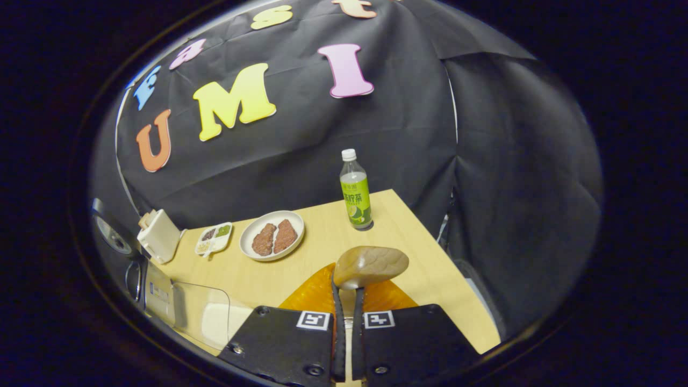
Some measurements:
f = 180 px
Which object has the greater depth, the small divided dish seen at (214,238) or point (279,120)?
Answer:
point (279,120)
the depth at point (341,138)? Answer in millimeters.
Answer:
around 627 mm
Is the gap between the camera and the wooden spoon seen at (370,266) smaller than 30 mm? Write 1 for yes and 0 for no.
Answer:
0
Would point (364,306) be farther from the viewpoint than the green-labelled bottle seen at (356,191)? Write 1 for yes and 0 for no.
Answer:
0
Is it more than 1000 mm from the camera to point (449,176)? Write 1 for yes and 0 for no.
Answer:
0
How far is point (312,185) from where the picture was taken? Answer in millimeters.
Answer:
around 707 mm
